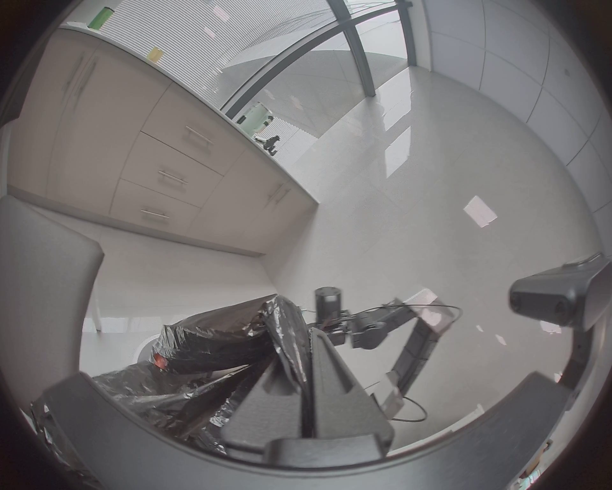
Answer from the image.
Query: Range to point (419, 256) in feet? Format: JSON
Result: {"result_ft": 3.1}
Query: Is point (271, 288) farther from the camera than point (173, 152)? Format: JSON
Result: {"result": true}
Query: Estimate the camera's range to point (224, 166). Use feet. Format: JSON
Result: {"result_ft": 2.3}
